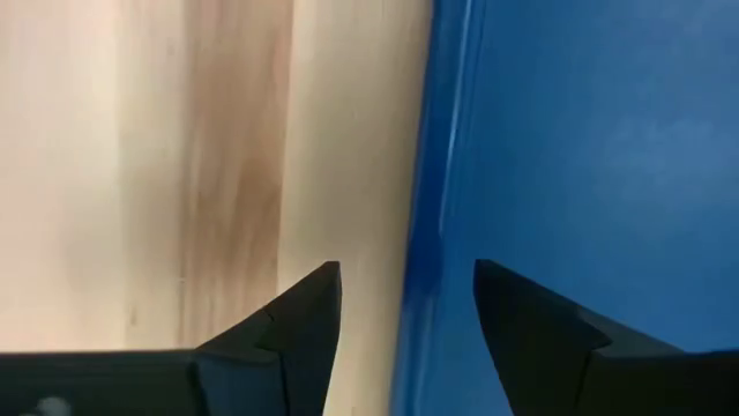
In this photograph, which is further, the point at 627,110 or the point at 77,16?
the point at 627,110

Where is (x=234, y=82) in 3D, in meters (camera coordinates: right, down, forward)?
(-0.038, -0.036, 0.103)

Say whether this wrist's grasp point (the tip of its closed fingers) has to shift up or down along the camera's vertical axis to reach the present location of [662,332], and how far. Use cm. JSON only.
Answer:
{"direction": "down", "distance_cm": 2.6}

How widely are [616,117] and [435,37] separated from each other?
0.216ft

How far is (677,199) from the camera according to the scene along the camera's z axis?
5.10 inches

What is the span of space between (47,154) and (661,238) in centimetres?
19.4

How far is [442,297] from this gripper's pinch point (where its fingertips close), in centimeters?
2.7

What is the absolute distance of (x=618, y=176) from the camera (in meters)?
0.127

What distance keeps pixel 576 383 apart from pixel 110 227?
4.74 inches

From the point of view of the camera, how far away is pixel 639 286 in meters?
0.135

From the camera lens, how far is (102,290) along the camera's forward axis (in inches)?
4.35

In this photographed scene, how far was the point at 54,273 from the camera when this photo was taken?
107mm

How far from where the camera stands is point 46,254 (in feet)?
0.345

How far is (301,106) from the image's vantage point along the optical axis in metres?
0.108

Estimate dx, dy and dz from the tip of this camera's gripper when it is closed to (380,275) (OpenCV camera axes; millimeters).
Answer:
(-8, 2, 16)

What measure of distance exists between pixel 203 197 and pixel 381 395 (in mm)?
94

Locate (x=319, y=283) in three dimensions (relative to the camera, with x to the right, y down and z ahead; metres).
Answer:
(-0.012, 0.017, 0.087)

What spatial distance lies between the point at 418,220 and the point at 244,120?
6.1 centimetres

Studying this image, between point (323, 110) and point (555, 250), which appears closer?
point (323, 110)

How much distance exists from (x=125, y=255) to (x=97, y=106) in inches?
1.66

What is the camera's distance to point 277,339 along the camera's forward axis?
6.2 cm

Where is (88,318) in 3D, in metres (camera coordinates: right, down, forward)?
(-0.086, 0.032, 0.112)

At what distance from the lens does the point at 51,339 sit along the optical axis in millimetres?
111

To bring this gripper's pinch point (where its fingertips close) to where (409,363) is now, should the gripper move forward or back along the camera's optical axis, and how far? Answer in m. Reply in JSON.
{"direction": "forward", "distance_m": 0.025}
